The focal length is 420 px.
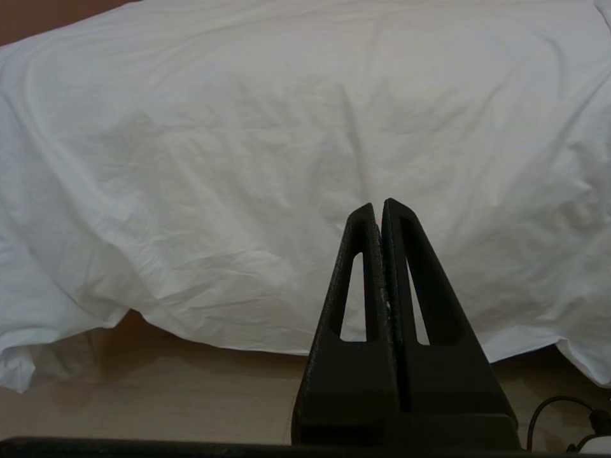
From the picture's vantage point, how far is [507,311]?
1.745ft

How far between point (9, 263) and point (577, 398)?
36.74 inches

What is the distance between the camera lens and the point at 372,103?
1.623ft

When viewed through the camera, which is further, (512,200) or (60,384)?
(60,384)

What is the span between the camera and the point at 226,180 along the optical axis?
0.543 metres

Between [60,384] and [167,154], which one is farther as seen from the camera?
[60,384]

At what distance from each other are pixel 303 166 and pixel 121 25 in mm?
456

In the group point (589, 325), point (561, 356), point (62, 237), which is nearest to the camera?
point (589, 325)

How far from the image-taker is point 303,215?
0.530 meters

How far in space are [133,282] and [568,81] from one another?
1.974 ft

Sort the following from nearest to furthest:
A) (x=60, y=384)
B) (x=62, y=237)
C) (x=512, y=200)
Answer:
(x=512, y=200), (x=62, y=237), (x=60, y=384)

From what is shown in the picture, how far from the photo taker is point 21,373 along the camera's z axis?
0.653 meters

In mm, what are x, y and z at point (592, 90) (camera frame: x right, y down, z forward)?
(318, -155, 435)

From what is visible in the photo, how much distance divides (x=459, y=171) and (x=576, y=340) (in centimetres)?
29.9

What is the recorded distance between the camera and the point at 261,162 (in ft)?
1.742

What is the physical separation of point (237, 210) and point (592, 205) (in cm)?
43.0

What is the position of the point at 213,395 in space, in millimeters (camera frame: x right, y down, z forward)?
(-180, 331, 837)

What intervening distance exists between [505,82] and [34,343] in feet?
2.401

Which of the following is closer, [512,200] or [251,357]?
[512,200]

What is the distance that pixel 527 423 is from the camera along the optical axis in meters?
0.677

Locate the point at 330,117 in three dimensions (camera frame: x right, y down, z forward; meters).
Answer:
(0.031, -0.136, 0.507)

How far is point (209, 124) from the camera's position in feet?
1.780

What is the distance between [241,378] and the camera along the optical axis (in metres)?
0.855
